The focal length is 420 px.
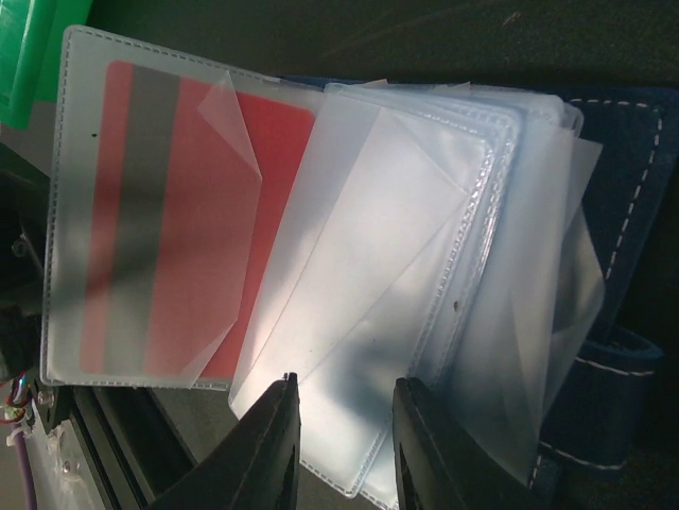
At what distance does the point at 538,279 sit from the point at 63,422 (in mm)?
330

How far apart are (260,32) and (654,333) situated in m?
0.14

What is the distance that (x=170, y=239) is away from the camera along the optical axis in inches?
4.20

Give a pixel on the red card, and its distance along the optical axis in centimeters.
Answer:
(158, 213), 10.4 centimeters

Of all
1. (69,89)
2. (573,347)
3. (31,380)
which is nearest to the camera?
(573,347)

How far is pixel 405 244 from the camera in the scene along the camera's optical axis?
8.2 cm

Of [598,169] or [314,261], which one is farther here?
[314,261]

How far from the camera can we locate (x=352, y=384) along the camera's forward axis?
9.5cm

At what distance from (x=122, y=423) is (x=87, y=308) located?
0.15 meters

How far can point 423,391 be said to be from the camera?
0.271 ft

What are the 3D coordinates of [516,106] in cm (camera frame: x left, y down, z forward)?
(-2.9, -2.4, 6.6)

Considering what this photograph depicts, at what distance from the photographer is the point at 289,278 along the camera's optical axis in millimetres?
109

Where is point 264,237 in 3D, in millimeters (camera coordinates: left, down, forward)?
(20, -5, 116)

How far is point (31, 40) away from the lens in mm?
240

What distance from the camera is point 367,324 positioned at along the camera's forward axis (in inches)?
3.55

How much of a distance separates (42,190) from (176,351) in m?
0.07

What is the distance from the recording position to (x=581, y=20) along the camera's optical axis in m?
0.08

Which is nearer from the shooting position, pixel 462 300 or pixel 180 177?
pixel 462 300
